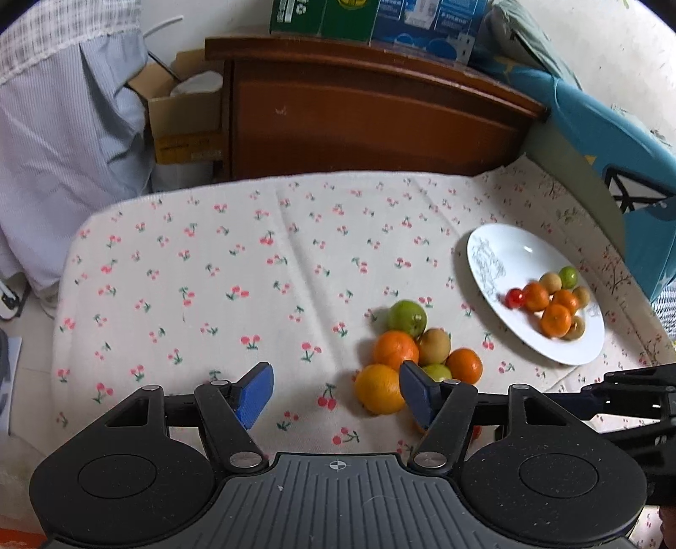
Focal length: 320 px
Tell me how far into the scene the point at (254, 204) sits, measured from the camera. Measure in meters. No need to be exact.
0.31 m.
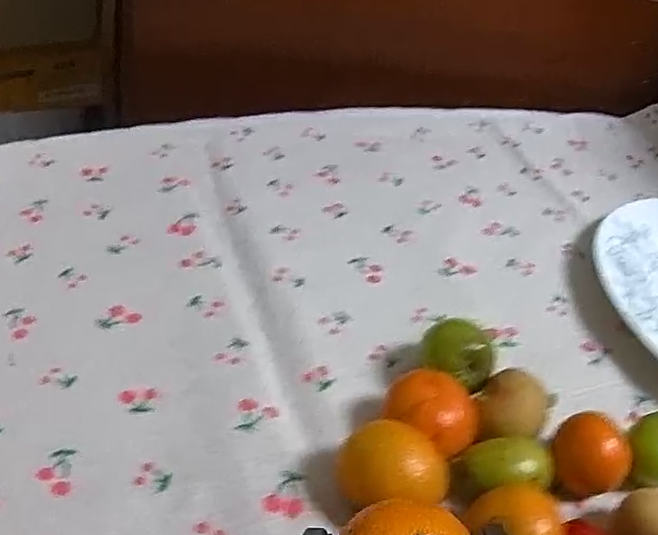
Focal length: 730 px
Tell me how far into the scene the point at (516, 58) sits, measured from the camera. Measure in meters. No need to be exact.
0.49 m.
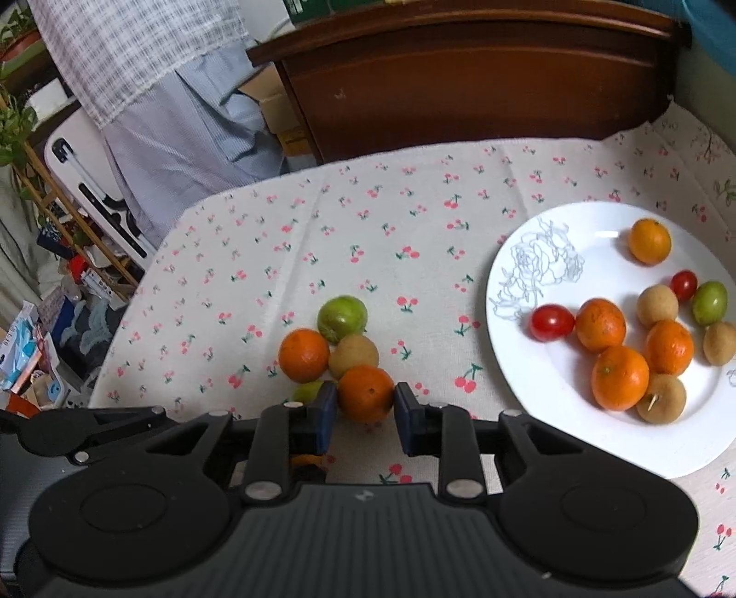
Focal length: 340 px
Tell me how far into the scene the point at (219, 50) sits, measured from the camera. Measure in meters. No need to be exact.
0.46 m.
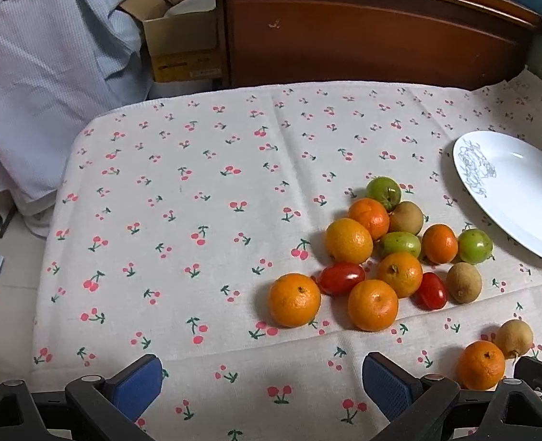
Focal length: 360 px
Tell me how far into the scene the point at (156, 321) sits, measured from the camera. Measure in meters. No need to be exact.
0.22 m.
